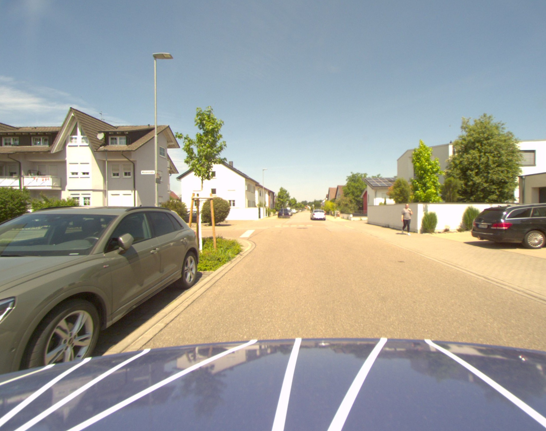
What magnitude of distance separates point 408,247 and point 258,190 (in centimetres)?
4641

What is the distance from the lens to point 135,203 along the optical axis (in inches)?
1004

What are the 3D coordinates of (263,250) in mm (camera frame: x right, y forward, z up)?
(-316, 10125, -1382)

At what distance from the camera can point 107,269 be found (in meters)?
3.05

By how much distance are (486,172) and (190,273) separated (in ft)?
54.4

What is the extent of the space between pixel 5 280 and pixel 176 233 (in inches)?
106

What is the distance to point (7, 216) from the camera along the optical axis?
22871mm

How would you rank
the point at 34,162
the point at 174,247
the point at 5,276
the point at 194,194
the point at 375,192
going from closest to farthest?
the point at 5,276
the point at 174,247
the point at 34,162
the point at 375,192
the point at 194,194

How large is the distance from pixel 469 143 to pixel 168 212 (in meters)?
23.3

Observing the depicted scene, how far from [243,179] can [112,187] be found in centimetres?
1951

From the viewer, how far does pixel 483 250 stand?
8.41 m

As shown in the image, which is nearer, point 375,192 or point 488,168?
point 488,168

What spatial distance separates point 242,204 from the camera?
4197 cm

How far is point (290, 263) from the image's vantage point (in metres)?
7.58

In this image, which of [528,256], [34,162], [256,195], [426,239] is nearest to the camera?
[528,256]

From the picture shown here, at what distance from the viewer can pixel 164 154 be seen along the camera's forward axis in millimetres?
30724

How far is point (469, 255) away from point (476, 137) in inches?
412

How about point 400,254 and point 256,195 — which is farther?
point 256,195

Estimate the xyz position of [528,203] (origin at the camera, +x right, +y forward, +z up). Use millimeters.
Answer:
(14195, 12503, 671)

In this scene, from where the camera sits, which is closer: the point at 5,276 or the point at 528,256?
the point at 5,276

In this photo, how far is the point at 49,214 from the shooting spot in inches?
871

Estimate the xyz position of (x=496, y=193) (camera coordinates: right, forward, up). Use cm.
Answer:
(1305, 1330, 129)

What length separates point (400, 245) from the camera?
1049 centimetres
